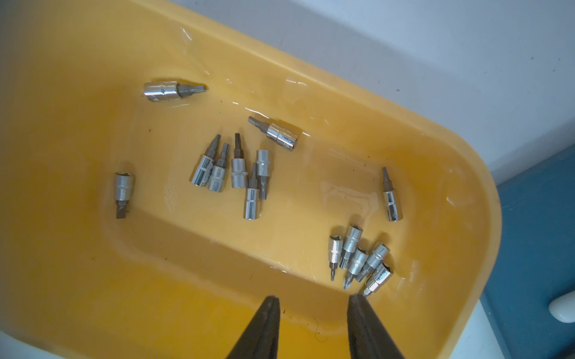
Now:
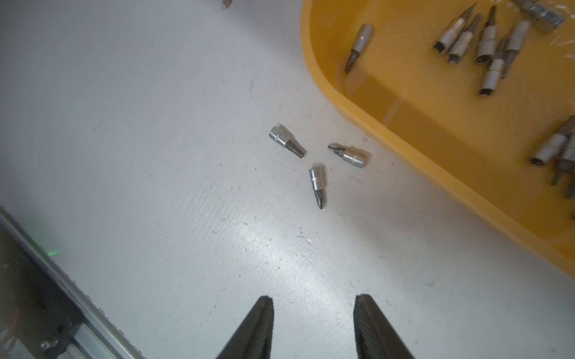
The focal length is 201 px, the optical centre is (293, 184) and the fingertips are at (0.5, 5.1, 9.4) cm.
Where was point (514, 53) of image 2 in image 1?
[264, 179]
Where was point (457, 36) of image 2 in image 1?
[210, 172]
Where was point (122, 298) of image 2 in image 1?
out of view
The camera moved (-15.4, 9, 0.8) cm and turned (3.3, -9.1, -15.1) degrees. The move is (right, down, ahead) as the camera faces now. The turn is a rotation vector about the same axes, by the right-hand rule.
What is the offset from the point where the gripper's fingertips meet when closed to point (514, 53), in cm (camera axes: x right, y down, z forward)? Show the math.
In image 1: (264, 179)
Lens distortion: small
Corrected for the turn = (264, 179) rotated by (-3.3, 9.1, 15.1) degrees = (297, 187)
Disparity in x = 297 - 514 = -217 px
Pixels from centre = 297 - 293 = 4 px
Depth = (focal length × move right - pixels from centre × move ahead) / disparity = (201 × (-15.4) - 4 × 0.8) / (-217) = (-3095.4 - 3.2) / (-217) = -3098.6 / (-217) = 14.3 cm
Right of the camera ≈ 15.7 cm
Down from the camera ≈ -8.8 cm
Offset = (right, down, depth) - fingertips = (15.7, -8.8, 14.3) - (0.5, 5.1, 9.4) = (15.2, -13.9, 4.9) cm
Between the fingers? no
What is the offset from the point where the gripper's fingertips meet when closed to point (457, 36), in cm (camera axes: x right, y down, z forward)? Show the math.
In image 1: (210, 172)
Lens distortion: small
Corrected for the turn = (210, 172) rotated by (-3.3, 9.1, 15.1) degrees = (249, 168)
Disparity in x = 249 - 457 = -208 px
Pixels from centre = 249 - 293 = -44 px
Depth = (focal length × move right - pixels from centre × move ahead) / disparity = (201 × (-15.4) - (-44) × 0.8) / (-208) = (-3095.4 - (-35.2)) / (-208) = -3060.2 / (-208) = 14.7 cm
Right of the camera ≈ 12.0 cm
Down from the camera ≈ -10.1 cm
Offset = (right, down, depth) - fingertips = (12.0, -10.1, 14.7) - (0.5, 5.1, 9.4) = (11.5, -15.2, 5.3) cm
Between the fingers? no
